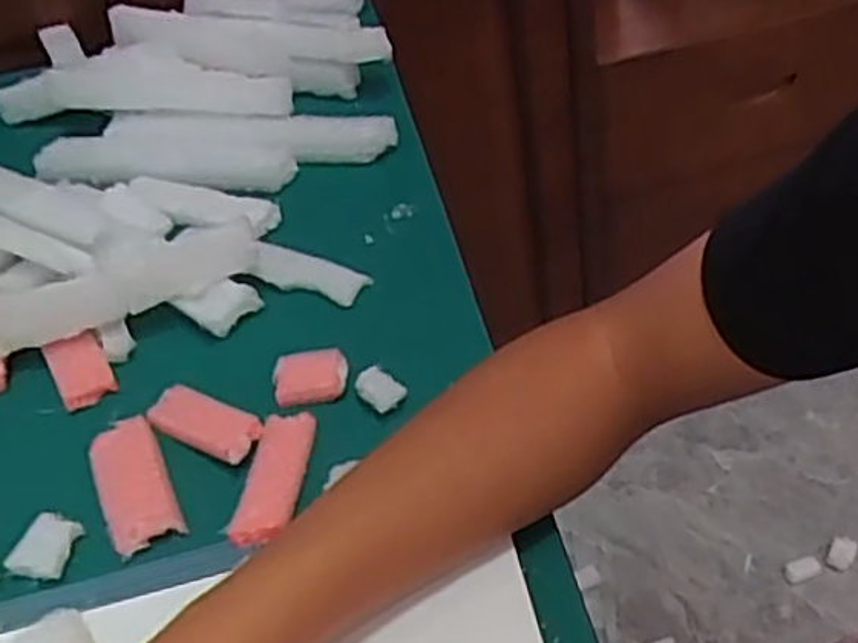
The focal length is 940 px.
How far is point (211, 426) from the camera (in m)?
0.484
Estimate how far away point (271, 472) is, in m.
0.459
